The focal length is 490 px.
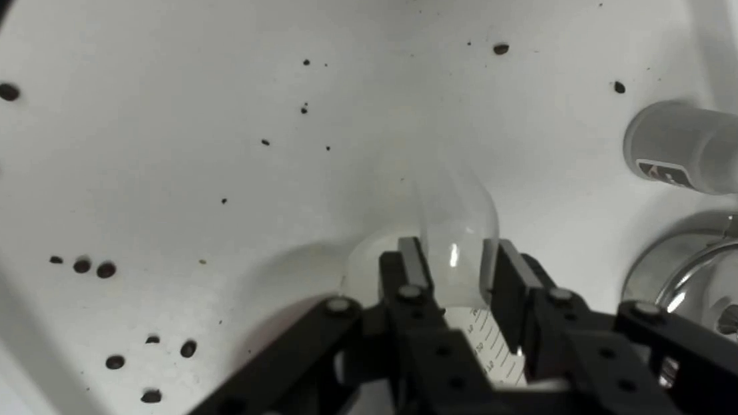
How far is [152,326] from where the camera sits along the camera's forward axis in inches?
11.94

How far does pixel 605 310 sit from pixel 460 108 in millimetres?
169

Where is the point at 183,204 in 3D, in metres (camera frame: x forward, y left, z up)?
(0.284, 0.108, 0.002)

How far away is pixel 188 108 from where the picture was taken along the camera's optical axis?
0.269 metres

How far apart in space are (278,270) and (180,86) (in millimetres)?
120

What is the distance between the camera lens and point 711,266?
0.278m

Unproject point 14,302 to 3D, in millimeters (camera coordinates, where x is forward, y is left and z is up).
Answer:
(288, 211, -57)

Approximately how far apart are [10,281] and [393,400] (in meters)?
0.273

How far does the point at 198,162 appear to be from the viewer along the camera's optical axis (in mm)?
277

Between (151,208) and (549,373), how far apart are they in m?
0.242

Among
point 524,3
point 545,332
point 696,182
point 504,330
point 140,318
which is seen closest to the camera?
point 545,332

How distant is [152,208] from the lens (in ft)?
0.926

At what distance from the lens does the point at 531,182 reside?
296 mm

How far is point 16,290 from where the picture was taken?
28.8 cm

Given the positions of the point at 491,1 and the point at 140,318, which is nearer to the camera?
the point at 491,1

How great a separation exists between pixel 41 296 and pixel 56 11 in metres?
0.163

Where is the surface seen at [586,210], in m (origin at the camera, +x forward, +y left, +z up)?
(0.304, -0.135, -0.002)

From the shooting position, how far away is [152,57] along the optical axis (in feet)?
0.853

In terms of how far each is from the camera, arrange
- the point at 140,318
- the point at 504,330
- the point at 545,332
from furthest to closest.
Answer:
1. the point at 140,318
2. the point at 504,330
3. the point at 545,332

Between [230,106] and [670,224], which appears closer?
[230,106]

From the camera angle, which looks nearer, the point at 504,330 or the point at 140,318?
the point at 504,330

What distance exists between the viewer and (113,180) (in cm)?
27.6

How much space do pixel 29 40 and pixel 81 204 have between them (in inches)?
3.52
